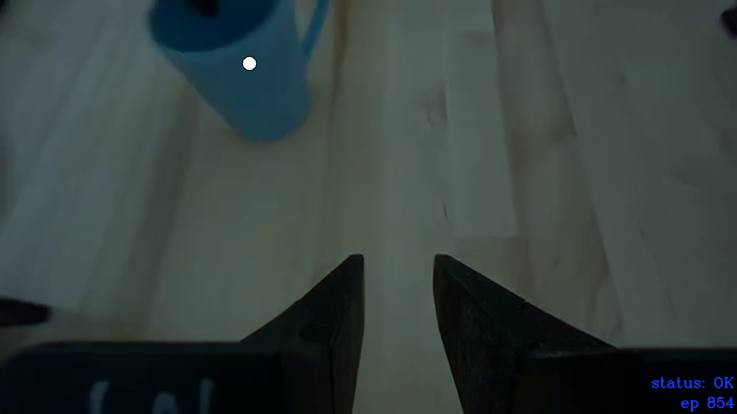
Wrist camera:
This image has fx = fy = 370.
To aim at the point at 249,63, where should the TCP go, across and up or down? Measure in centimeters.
left: 8.3 centimetres / up: 6.2 centimetres
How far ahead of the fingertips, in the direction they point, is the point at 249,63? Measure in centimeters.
approx. 14.1 centimetres
